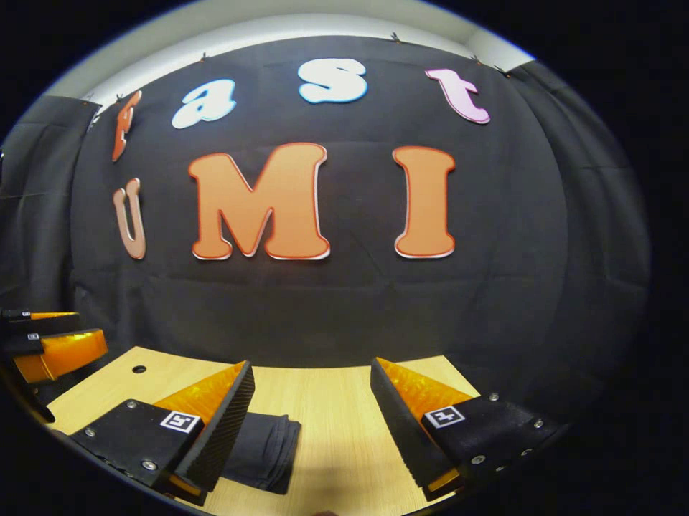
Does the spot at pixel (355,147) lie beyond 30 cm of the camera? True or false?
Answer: true
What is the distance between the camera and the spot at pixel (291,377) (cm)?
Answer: about 55.4 cm
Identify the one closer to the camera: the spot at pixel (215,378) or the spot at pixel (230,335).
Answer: the spot at pixel (215,378)
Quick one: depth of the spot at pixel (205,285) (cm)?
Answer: about 55.7 cm
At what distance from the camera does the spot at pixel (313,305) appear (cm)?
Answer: about 58.7 cm
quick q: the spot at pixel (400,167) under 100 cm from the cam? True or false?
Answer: true
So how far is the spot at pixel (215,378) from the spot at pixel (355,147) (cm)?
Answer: about 56.7 cm
